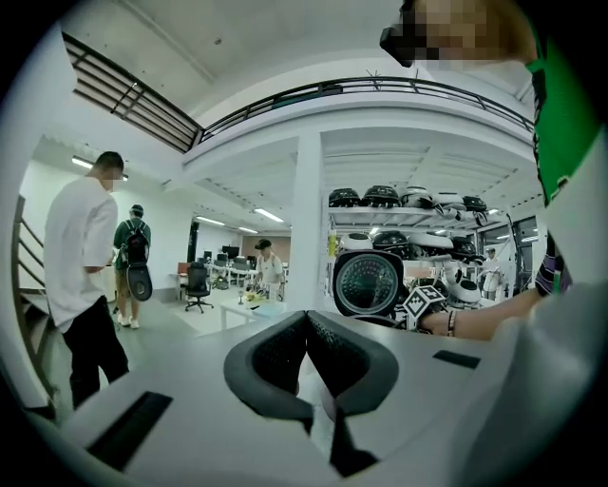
please estimate depth for the point at (302,285)
Report lengths in metres. Answer: 1.09
From where the camera is, is the point at (325,144) the more distant one compared to the point at (406,154)? Answer: No
What is the depth value of the point at (294,133)? Report lengths in metres. Answer: 1.31
For this image, determine the depth of the point at (269,231). Report lengths in metres. Answer: 4.76
What's the camera's distance to the point at (187,286)? Report lengths in metres. Answer: 2.87
